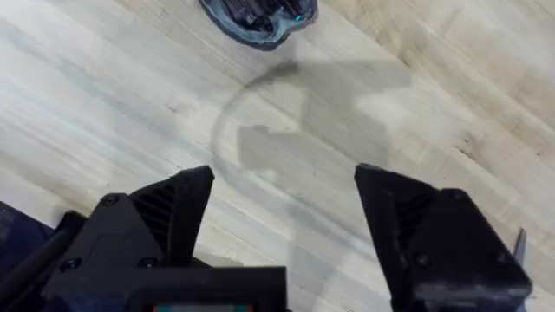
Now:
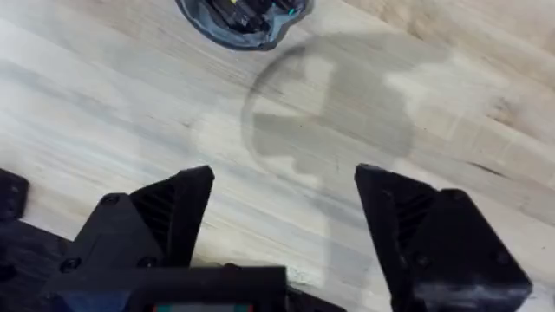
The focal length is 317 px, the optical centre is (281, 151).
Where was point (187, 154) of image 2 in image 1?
[167, 138]
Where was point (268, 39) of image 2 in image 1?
[271, 39]
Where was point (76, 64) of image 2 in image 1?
[66, 27]
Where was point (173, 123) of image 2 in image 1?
[159, 105]
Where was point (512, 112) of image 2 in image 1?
[476, 146]
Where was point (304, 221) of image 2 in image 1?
[274, 222]
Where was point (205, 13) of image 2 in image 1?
[216, 2]
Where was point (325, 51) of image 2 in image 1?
[321, 62]
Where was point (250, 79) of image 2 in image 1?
[244, 75]
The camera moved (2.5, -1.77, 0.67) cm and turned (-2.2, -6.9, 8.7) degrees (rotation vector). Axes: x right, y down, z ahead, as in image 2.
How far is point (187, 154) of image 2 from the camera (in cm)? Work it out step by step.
Match in image 1: (167, 138)
Lens distortion: small
Corrected for the turn = (167, 138) rotated by (2.2, 6.9, -8.7) degrees = (207, 140)
Parallax in x = 207 - 187 = 20 px
Pixels from centre = 207 - 281 = -74 px
Depth = (focal length * move right - pixels from centre * move ahead) / parallax = (317 * 2.5 - (-74) * 0.67) / 20 = (792.5 - (-49.58)) / 20 = 842.08 / 20 = 42.1 cm
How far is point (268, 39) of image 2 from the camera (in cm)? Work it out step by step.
Match in image 1: (271, 39)
Lens distortion: small
Corrected for the turn = (271, 39) rotated by (2.2, 6.9, -8.7) degrees = (291, 25)
Parallax in x = 291 - 268 = 23 px
Pixels from centre = 291 - 281 = 10 px
Depth = (focal length * move right - pixels from centre * move ahead) / parallax = (317 * 2.5 - 10 * 0.67) / 23 = (792.5 - 6.7) / 23 = 785.8 / 23 = 34.2 cm
